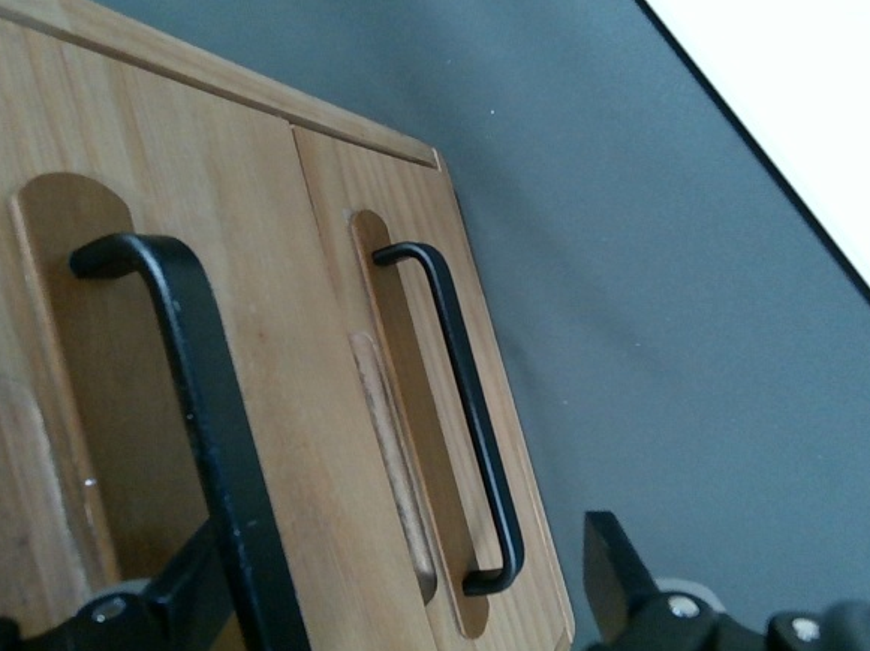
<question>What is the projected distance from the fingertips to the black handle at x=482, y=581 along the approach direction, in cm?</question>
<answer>10.8cm</answer>
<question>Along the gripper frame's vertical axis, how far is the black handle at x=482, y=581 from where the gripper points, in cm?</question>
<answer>8.3cm down</answer>
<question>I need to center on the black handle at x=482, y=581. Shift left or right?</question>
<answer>Right</answer>
